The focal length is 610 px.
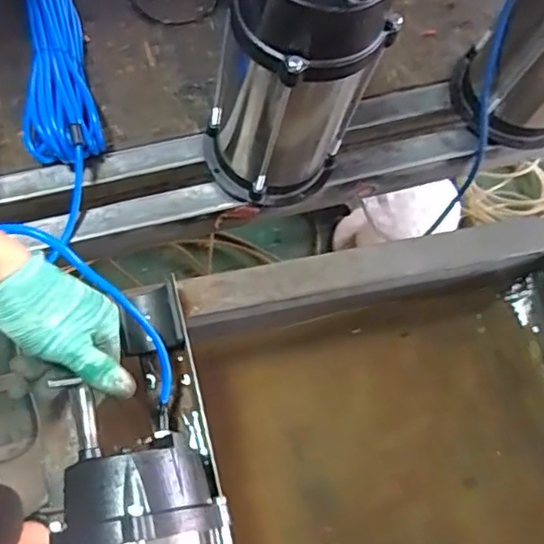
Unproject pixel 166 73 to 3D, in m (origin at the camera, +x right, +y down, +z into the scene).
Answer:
(-0.127, -0.233, 0.718)

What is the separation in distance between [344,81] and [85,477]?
0.39m

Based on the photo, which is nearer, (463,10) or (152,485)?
(152,485)

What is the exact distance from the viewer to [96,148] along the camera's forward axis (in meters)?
0.65

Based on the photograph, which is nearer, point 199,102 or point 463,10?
point 199,102

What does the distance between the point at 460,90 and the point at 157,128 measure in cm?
34.9

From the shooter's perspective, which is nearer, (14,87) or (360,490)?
(14,87)

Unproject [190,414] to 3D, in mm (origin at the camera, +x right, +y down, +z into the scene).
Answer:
(-79, 137, 566)

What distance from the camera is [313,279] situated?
2.084ft

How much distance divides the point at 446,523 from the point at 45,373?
0.53 m

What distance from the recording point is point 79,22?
2.364 feet

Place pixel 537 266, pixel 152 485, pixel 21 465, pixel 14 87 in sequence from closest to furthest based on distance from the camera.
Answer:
pixel 152 485
pixel 14 87
pixel 537 266
pixel 21 465

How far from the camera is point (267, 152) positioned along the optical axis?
0.59 meters

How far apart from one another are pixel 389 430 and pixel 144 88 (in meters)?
0.51

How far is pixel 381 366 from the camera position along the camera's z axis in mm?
792

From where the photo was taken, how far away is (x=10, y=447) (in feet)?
4.04

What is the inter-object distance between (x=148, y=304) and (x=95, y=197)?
157 millimetres

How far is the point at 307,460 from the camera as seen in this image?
744 mm

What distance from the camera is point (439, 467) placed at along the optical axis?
76.6 cm

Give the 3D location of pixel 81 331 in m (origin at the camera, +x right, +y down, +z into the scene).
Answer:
(-0.145, 0.045, 0.442)

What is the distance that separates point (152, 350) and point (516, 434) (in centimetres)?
47.1

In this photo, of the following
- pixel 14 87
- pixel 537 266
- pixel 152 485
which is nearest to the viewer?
pixel 152 485

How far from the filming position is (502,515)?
2.466 ft
